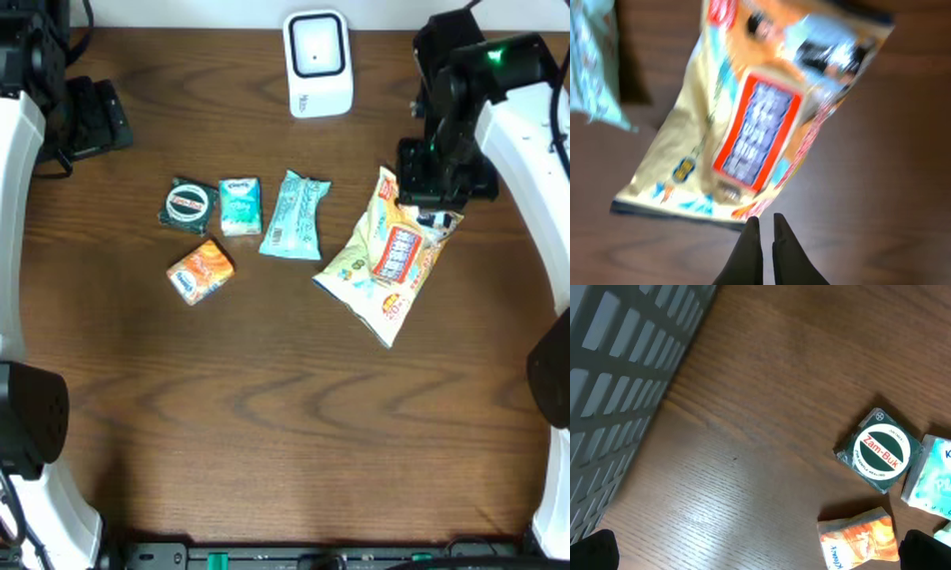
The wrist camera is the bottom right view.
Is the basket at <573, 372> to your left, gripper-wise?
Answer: Yes.
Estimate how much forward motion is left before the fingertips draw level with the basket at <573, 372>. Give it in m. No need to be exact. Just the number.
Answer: 0.06
